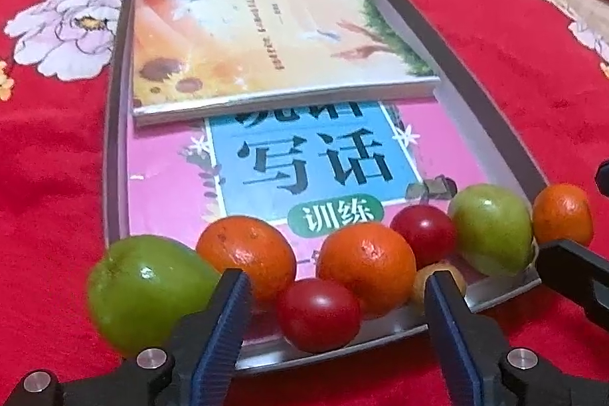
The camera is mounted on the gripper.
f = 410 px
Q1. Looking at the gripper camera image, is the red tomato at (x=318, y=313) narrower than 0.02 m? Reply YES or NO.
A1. NO

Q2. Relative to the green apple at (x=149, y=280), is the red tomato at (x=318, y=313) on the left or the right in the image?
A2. Right

